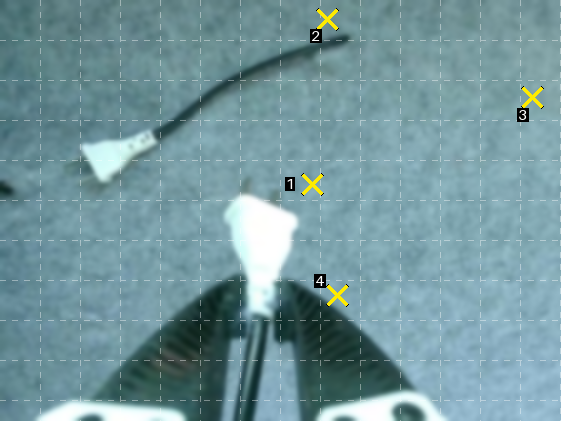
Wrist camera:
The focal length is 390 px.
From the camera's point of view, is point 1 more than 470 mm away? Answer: No
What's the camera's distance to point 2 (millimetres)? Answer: 232 mm
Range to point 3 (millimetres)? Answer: 252 mm
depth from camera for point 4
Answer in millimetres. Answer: 256 mm
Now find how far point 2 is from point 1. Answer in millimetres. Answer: 97 mm
